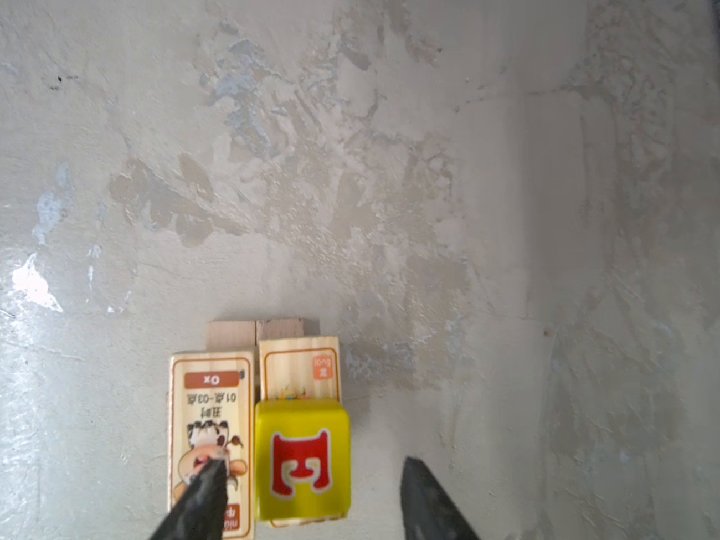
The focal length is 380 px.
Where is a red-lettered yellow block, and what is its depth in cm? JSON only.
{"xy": [300, 428], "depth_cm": 11.4}
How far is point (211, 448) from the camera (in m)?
0.13
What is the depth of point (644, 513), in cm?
22.9
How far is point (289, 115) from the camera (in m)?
0.22
